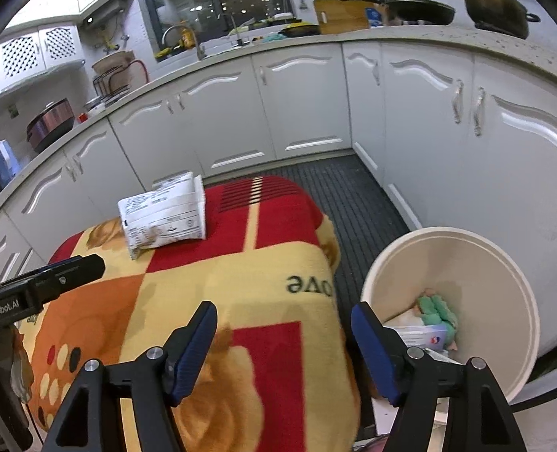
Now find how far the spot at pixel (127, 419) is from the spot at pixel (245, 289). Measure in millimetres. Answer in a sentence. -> The estimated distance from the spot at pixel (127, 419) to the spot at pixel (245, 289) is 170 mm.
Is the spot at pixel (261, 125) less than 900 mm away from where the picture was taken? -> No.
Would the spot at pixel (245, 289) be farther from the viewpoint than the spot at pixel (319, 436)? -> Yes.
